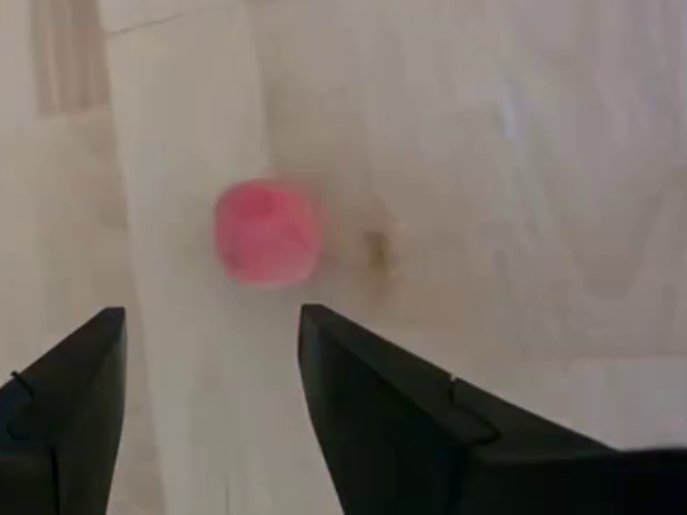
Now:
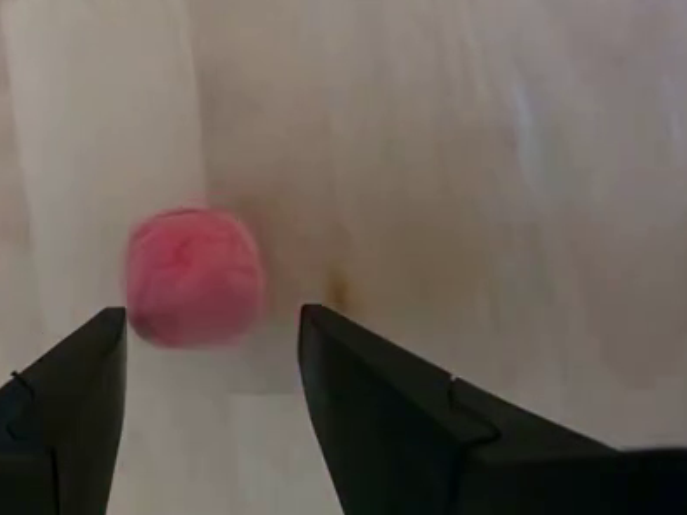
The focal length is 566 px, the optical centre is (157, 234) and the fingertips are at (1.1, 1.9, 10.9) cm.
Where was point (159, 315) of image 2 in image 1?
[238, 268]
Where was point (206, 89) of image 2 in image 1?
[269, 95]
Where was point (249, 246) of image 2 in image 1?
[306, 208]
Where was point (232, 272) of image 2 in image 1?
[293, 228]
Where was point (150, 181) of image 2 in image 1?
[226, 166]
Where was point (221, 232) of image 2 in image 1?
[284, 198]
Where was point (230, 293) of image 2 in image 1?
[292, 245]
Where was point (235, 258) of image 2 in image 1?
[295, 218]
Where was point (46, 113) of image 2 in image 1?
[140, 121]
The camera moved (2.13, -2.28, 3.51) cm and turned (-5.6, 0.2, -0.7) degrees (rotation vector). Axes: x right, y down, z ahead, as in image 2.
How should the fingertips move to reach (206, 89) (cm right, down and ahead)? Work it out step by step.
In image 1: (269, 95)
Lens distortion: small
With the camera's turn undone = (269, 95) rotated by (5.6, -0.2, 0.7) degrees = (272, 36)
Disparity in x = 272 - 206 = 66 px
Pixels from centre = 272 - 157 = 115 px
Depth = (focal length * move right - pixels from centre * move ahead) / disparity = (566 * 2.13 - 115 * 3.51) / 66 = (1205.58 - 403.65) / 66 = 801.93 / 66 = 12.2 cm
Right of the camera = (x - centre x) * depth / focal length = (206 - 157) * 12.2 / 566 = 1.1 cm
Down from the camera = (y - centre y) * depth / focal length = (89 - 234) * 12.2 / 566 = -3.1 cm
From the fingertips = (right, down, depth) - fingertips = (1.1, -3.1, 12.2) - (1.1, 1.9, 10.9) = (0.0, -5.0, 1.3) cm
Between the fingers? no
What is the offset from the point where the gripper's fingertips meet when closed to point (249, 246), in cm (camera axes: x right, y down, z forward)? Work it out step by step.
In image 1: (306, 208)
Lens distortion: small
With the camera's turn undone = (306, 208) rotated by (5.6, -0.2, 0.7) degrees = (306, 154)
Disparity in y = 154 - 246 = -92 px
Pixels from centre = 154 - 234 = -80 px
Depth = (focal length * move down - pixels from centre * move ahead) / disparity = (566 * (-2.28) - (-80) * 3.51) / (-92) = (-1290.48 - (-280.8)) / (-92) = -1009.68 / (-92) = 11.0 cm
Right of the camera = (x - centre x) * depth / focal length = (249 - 157) * 11.0 / 566 = 1.8 cm
Down from the camera = (y - centre y) * depth / focal length = (246 - 234) * 11.0 / 566 = 0.2 cm
From the fingertips = (right, down, depth) - fingertips = (1.8, 0.2, 11.0) - (1.1, 1.9, 10.9) = (0.7, -1.7, 0.1) cm
Between the fingers? maybe
